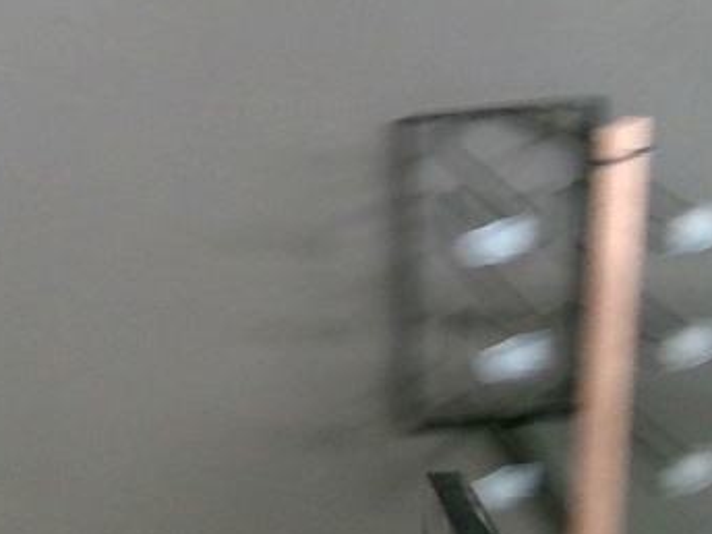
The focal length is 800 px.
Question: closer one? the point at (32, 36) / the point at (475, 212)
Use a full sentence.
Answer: Looking at the point at (32, 36) and the point at (475, 212), what sits nearer the lens is the point at (32, 36).

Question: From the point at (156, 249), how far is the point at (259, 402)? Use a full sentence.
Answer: The direct distance between the point at (156, 249) and the point at (259, 402) works out to 135 mm.

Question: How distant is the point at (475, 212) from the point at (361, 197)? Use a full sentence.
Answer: The point at (475, 212) lies at a distance from the point at (361, 197) of about 79 mm.

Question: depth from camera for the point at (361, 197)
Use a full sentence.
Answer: In camera coordinates, the point at (361, 197) has a depth of 549 mm.

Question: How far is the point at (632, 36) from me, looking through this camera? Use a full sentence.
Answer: From the lens, the point at (632, 36) is about 549 mm away.

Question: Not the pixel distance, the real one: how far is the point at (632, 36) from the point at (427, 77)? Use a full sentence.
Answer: Measured point to point, the point at (632, 36) and the point at (427, 77) are 138 mm apart.

